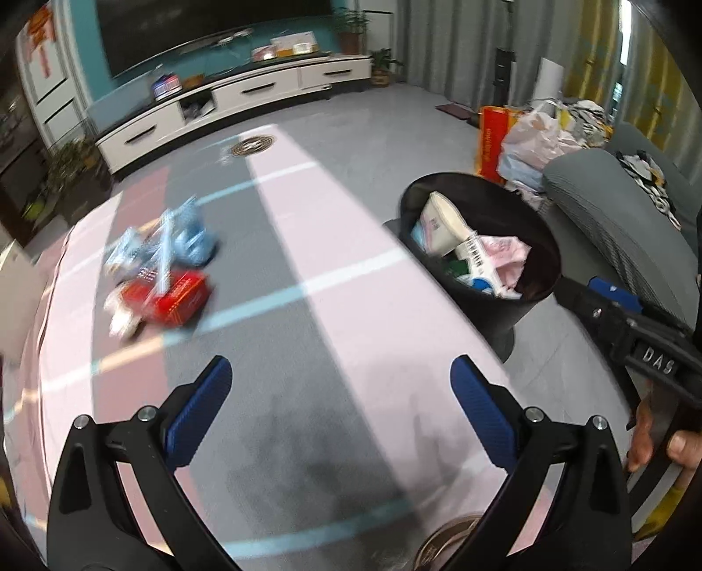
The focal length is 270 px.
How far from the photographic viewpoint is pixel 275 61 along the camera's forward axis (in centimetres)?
136.0

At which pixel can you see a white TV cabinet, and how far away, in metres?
[246, 101], 1.440 metres

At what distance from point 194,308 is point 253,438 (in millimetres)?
131

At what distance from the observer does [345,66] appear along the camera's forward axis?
1.56m

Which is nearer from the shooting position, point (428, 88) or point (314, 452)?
point (314, 452)

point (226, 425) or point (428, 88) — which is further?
point (428, 88)

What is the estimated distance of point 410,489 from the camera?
0.498ft

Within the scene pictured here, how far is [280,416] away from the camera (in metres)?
0.19

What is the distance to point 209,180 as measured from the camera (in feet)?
1.25

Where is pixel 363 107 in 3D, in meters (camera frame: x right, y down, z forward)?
(0.169, -1.224, 1.601)

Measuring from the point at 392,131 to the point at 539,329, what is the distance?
1259mm

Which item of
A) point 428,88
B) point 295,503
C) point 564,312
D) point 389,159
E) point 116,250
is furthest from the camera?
point 428,88

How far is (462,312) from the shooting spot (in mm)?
237

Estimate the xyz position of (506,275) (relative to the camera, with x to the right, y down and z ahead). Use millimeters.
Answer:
(251, -10, 351)

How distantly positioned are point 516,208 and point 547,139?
0.62m

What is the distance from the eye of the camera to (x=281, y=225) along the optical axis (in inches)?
12.15

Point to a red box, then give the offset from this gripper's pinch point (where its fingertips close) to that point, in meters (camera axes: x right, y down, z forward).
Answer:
(176, 297), offset (-0.147, -0.022, 0.081)

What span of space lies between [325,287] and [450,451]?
18.4 cm

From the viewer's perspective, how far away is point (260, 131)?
0.48 metres
